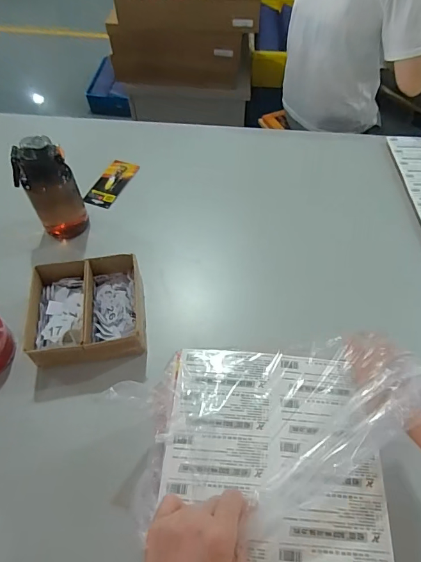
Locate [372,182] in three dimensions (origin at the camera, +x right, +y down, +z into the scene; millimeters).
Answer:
(397, -241, 931)

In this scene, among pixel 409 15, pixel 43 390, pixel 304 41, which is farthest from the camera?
pixel 304 41

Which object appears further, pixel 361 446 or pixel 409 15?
pixel 409 15

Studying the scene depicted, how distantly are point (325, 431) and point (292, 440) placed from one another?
0.122 feet

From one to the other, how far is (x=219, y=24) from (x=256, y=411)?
4.306 feet

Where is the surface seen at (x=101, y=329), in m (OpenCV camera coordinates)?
(-0.182, 0.082, 0.664)

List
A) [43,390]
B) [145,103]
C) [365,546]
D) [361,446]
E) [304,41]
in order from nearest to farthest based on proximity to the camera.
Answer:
1. [365,546]
2. [361,446]
3. [43,390]
4. [304,41]
5. [145,103]

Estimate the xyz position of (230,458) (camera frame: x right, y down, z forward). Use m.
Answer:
(0.022, 0.193, 0.417)

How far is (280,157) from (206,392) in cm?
77.9

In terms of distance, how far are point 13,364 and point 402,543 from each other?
660 millimetres

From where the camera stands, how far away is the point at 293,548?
0.365 m

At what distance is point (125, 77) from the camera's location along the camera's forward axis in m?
1.426

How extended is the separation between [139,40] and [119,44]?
0.065 m

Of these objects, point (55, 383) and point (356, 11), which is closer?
point (55, 383)

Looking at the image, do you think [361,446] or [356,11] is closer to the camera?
[361,446]

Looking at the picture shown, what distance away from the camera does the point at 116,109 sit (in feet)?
7.165

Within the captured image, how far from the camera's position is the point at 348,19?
36.26 inches

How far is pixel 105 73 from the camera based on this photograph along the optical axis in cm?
226.3

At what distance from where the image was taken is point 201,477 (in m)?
0.408

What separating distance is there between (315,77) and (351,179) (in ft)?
1.068

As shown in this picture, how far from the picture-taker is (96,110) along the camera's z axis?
2.255 metres

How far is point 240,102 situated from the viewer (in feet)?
4.972

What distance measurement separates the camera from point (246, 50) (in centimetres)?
139.6
